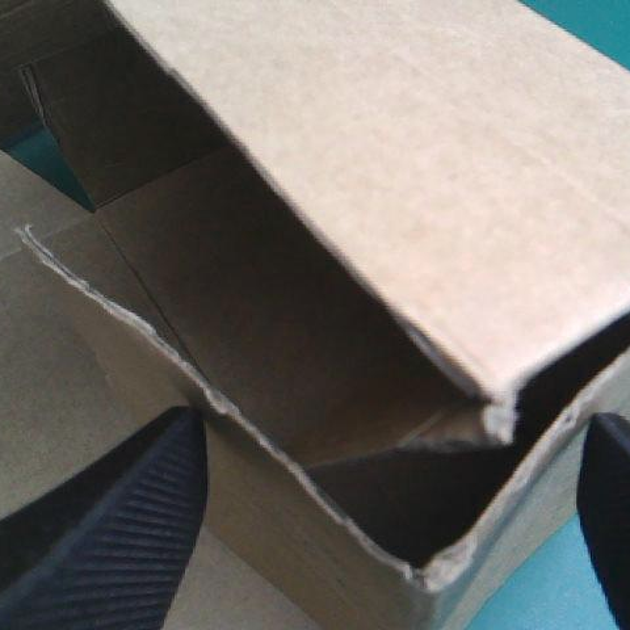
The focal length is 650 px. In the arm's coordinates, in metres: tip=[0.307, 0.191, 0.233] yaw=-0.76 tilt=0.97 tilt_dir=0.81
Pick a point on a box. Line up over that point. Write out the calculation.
Box: at (509, 305)
Going straight down, the gripper lands at: (385, 602)
Offset right in the picture ≈ 0.017 m
Offset up in the picture ≈ 0.014 m
Picture right, in the arm's axes = (cos(yaw), sin(yaw)) = (cos(-0.76), sin(-0.76)) = (0.725, -0.689)
Picture up, in the arm's axes = (-sin(yaw), cos(yaw)) = (0.689, 0.725)
Move = offset right × picture right + offset up × picture up = 0.017 × (0.725, -0.689) + 0.014 × (0.689, 0.725) = (0.022, -0.002) m
Goal = tip + move = (0.307, 0.191) + (0.022, -0.002) = (0.329, 0.189) m
Distance to move = √(0.022² + (-0.002)²) = 0.022 m
Lined up to begin with (within 0.02 m)? 0.022 ≥ 0.02, so no
